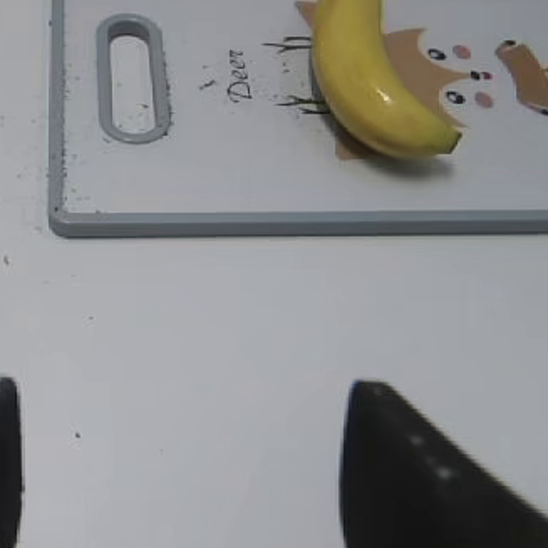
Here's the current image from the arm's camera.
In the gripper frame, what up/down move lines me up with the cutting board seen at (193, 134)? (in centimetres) 4.0 down
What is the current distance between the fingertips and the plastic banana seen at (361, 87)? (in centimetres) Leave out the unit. 34.1
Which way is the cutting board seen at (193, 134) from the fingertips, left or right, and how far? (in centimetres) 1.1 right
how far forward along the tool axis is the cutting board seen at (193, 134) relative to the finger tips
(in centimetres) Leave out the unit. 34.0
